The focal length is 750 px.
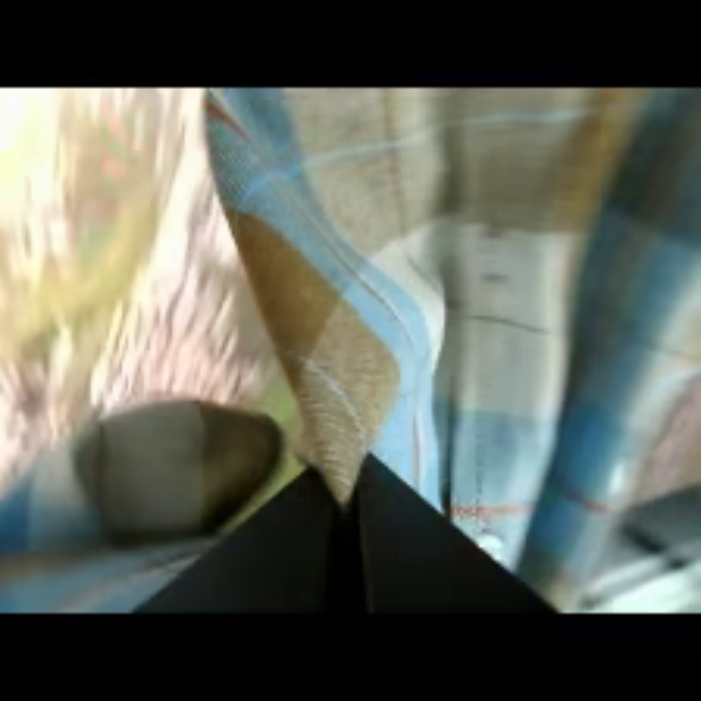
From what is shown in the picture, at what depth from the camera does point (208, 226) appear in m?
0.227

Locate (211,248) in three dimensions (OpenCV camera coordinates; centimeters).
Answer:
(-3.5, -3.5, 22.9)

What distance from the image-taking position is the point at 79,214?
0.209m

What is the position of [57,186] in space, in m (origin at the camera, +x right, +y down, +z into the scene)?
(-0.073, -0.048, 0.203)

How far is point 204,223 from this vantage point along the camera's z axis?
0.744 ft

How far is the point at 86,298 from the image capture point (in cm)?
21.9

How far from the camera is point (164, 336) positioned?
0.765ft

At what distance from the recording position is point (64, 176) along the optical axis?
0.666 feet

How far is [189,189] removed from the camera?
0.221 metres

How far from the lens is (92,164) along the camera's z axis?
0.206 metres

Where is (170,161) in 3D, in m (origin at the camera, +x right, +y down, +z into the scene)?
(-0.045, -0.058, 0.215)

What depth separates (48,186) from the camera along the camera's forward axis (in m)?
0.202
